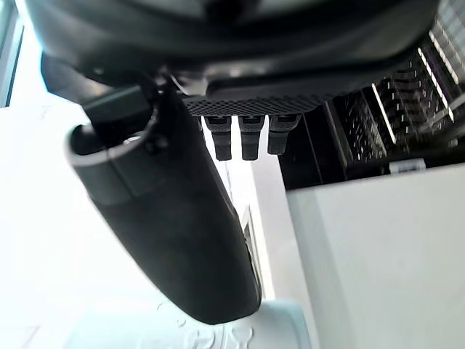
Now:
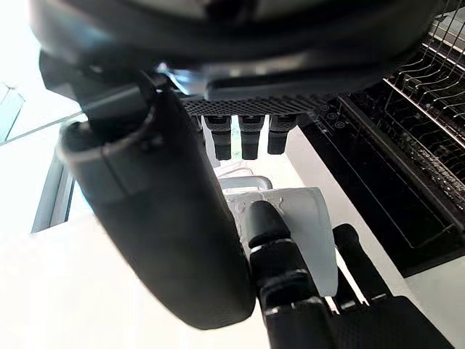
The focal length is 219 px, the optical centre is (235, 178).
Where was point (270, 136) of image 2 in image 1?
on the gripper
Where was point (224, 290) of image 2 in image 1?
on the gripper
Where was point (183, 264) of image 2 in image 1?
on the gripper
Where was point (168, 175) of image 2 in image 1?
on the gripper
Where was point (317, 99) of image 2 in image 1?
on the gripper
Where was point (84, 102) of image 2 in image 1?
on the gripper
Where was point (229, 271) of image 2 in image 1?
on the gripper
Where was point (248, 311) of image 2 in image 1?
on the gripper
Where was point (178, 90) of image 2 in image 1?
on the gripper
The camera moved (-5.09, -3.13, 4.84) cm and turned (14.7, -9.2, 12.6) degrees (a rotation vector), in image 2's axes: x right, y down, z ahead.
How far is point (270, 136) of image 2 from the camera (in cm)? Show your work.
In image 1: it moves with the camera, so can't triangulate
Estimated depth ≈ 15.5 cm
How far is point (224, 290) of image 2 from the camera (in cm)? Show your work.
In image 1: it moves with the camera, so can't triangulate
Estimated depth ≈ 6.8 cm
